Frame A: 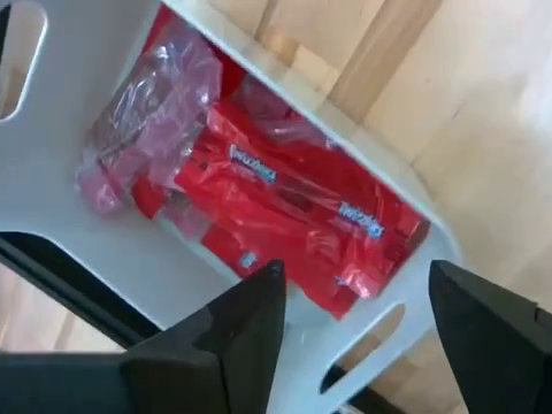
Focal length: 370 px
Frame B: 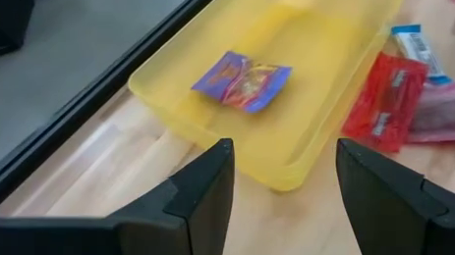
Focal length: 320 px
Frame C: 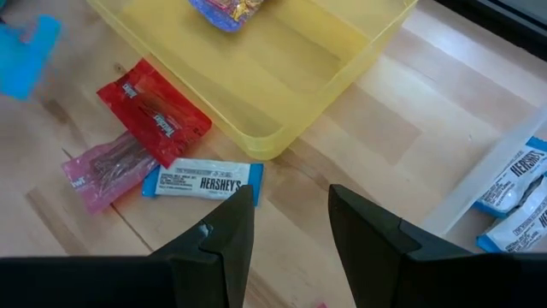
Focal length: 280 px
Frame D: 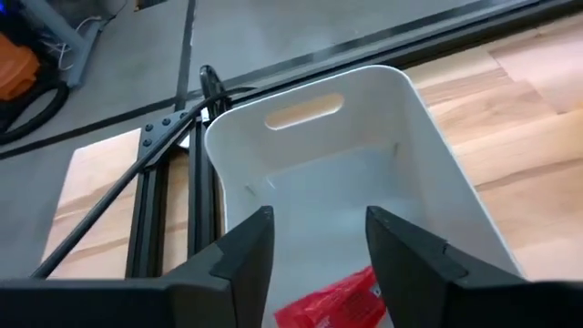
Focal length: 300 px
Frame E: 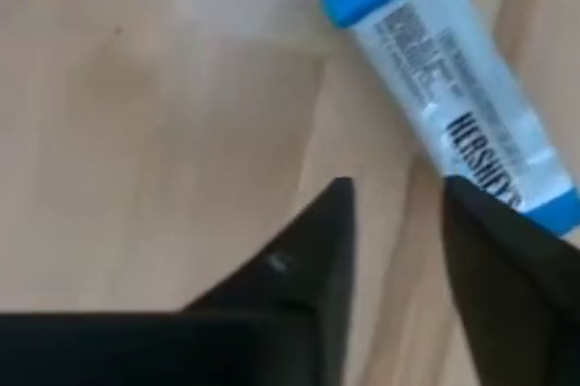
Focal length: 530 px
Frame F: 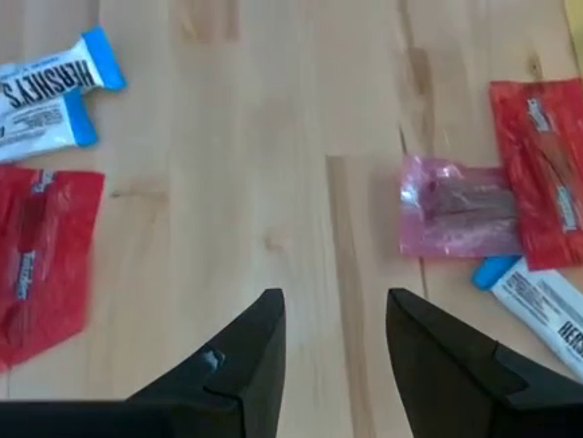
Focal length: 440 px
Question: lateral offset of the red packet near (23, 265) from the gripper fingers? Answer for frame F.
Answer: Something like 15.7 centimeters left.

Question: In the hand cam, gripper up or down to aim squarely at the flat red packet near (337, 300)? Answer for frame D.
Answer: Down in the wrist-cam view.

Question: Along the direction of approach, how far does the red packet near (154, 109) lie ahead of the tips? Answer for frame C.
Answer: Approx. 13.7 centimeters.

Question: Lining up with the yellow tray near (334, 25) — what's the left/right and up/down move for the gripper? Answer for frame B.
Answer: Correction is 8.7 centimeters right and 0.2 centimeters up.

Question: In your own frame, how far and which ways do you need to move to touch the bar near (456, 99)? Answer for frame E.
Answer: 1.5 centimeters right, 1.1 centimeters up and 3.8 centimeters forward to get there.

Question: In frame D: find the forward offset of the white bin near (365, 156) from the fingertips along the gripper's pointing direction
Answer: 13.9 centimeters from the fingertips.

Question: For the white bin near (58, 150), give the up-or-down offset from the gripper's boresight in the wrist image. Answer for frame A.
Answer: Nudge it 1.9 centimeters up.

